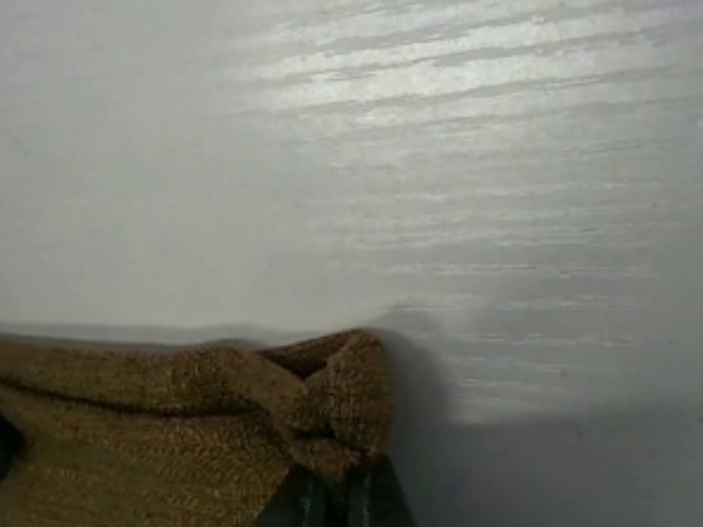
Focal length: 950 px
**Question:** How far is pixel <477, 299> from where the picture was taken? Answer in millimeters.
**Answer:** It's roughly 131 millimeters from the lens.

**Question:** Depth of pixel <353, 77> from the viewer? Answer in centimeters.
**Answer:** I'd estimate 13.3 centimeters.

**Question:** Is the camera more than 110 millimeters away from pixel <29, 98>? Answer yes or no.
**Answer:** yes

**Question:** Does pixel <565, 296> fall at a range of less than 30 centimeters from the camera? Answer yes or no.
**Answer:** yes

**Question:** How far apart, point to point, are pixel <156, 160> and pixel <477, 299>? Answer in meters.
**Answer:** About 0.057 meters.

